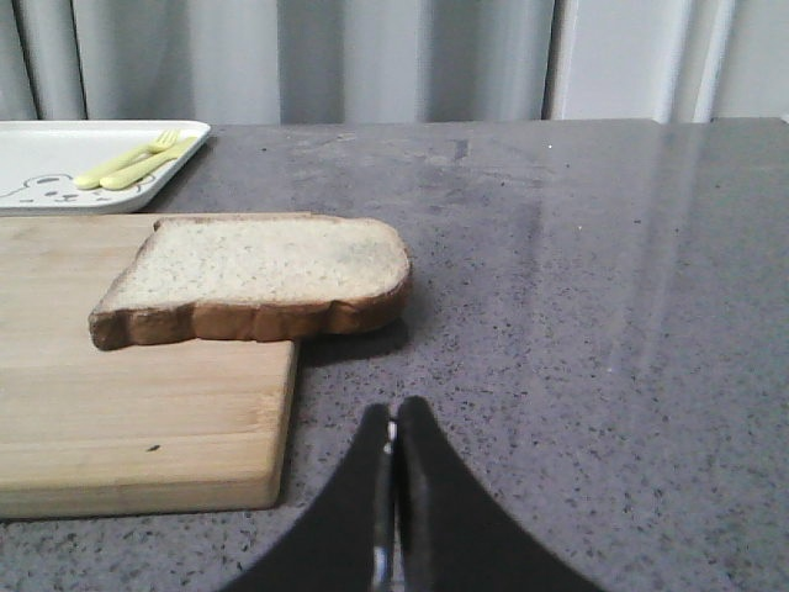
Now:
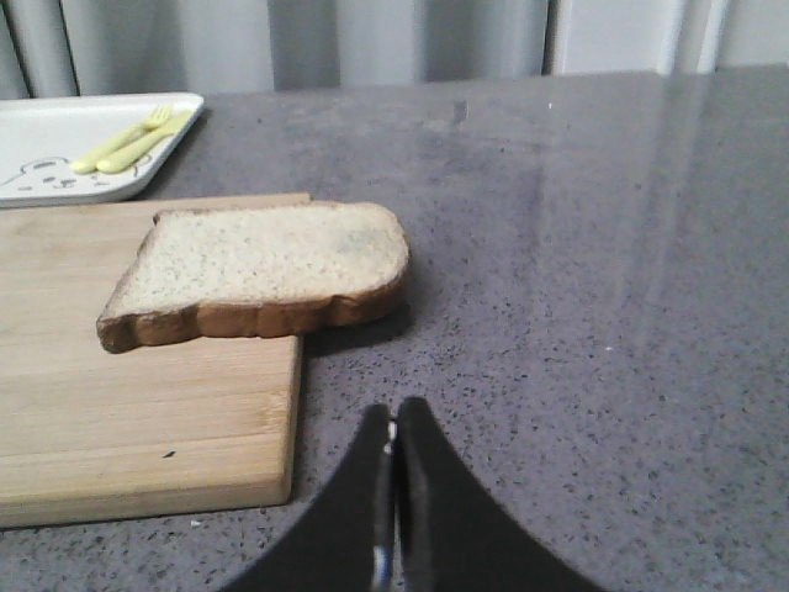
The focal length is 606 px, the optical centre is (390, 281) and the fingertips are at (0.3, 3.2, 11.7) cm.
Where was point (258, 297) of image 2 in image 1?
[256, 299]
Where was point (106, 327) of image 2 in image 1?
[99, 321]
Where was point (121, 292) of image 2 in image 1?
[117, 290]
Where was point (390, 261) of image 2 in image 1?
[390, 272]
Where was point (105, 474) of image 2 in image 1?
[84, 464]
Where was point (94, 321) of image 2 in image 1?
[86, 316]
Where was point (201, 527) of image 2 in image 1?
[181, 528]
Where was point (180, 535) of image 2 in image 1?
[158, 535]
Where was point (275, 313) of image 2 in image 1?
[272, 316]
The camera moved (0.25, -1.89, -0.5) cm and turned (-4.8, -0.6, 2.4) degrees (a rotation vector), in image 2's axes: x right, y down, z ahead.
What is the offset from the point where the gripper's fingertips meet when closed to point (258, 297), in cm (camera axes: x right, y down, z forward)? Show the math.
Same point in image 1: (256, 299)
Lens distortion: small
Without the rotation = (256, 299) rotated by (4.8, 0.6, -2.4) degrees = (262, 254)
Parallax in y = 254 − 297 = -43 px
Pixels from centre = 254 − 281 = -27 px
Depth = (focal length × move down − pixels from centre × move ahead) / parallax = (606 × (-1.89) − (-27) × (-0.5)) / (-43) = (-1145.34 − 13.5) / (-43) = -1158.84 / (-43) = 26.9 cm
Right of the camera = (x − centre x) × depth / focal length = (258 − 390) × 26.9 / 606 = -5.9 cm
Down from the camera = (y − centre y) × depth / focal length = (297 − 281) × 26.9 / 606 = 0.7 cm
Offset = (right, down, depth) − fingertips = (-5.9, 0.7, 26.9) − (0.3, 3.2, 11.7) = (-6.2, -2.5, 15.2) cm
Between the fingers? no
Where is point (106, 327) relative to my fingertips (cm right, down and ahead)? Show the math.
Same point in image 1: (99, 321)
Lens distortion: small
Without the rotation = (99, 321) rotated by (4.8, 0.6, -2.4) degrees = (108, 282)
Parallax in y = 282 − 327 = -45 px
Pixels from centre = 282 − 281 = 1 px
Depth = (focal length × move down − pixels from centre × move ahead) / parallax = (606 × (-1.89) − 1 × (-0.5)) / (-45) = (-1145.34 − (-0.5)) / (-45) = -1144.84 / (-45) = 25.4 cm
Right of the camera = (x − centre x) × depth / focal length = (106 − 390) × 25.4 / 606 = -11.9 cm
Down from the camera = (y − centre y) × depth / focal length = (327 − 281) × 25.4 / 606 = 1.9 cm
Offset = (right, down, depth) − fingertips = (-11.9, 1.9, 25.4) − (0.3, 3.2, 11.7) = (-12.2, -1.3, 13.7) cm
Between the fingers? no
